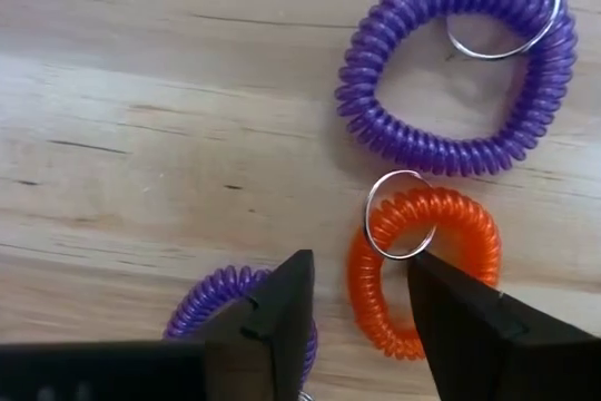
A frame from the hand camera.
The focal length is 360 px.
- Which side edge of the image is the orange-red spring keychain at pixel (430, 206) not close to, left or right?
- left
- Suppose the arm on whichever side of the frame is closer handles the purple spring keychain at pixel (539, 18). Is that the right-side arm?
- yes
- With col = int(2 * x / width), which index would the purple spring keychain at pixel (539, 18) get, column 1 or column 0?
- column 1
